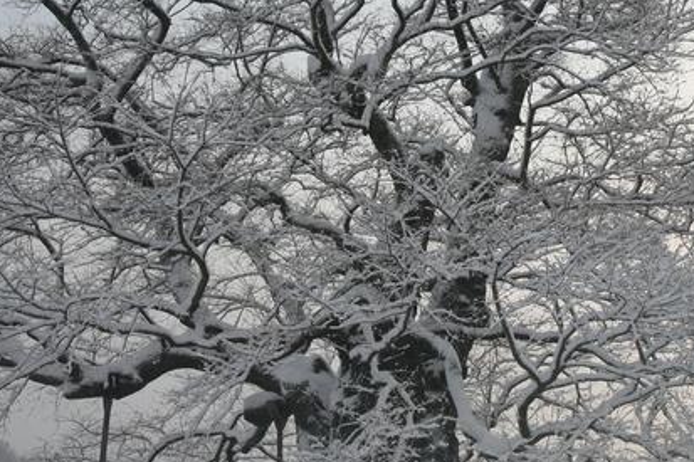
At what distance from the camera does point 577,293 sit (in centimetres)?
1266

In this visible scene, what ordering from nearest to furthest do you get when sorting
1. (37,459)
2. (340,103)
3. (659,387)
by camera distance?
(659,387)
(340,103)
(37,459)

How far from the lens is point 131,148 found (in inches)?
596

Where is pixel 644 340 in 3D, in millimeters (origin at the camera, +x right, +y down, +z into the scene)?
(3001, 1100, 12562)

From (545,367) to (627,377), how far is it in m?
0.87

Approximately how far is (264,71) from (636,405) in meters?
5.60

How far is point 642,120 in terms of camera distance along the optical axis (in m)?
15.6

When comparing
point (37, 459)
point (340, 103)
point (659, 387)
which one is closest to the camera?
point (659, 387)

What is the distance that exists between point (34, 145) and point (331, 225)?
12.3 feet

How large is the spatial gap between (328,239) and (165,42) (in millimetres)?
3047

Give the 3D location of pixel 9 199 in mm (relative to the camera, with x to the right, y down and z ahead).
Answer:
(-3725, -357, 14162)

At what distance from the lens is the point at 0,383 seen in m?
14.3

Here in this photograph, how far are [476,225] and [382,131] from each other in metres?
2.05

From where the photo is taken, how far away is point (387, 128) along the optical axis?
1508 centimetres

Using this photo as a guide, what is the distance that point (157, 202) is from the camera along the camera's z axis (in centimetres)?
1398

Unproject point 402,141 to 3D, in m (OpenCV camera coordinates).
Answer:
(0.69, -1.10, 15.46)

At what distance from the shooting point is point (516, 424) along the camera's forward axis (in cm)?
1355

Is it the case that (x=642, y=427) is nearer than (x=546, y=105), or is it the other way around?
(x=642, y=427)

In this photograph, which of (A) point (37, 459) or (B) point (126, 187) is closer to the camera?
(B) point (126, 187)

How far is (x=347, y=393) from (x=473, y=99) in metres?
4.37

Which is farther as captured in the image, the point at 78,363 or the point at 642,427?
the point at 78,363

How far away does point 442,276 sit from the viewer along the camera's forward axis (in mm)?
13565

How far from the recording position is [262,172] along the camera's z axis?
1433 centimetres
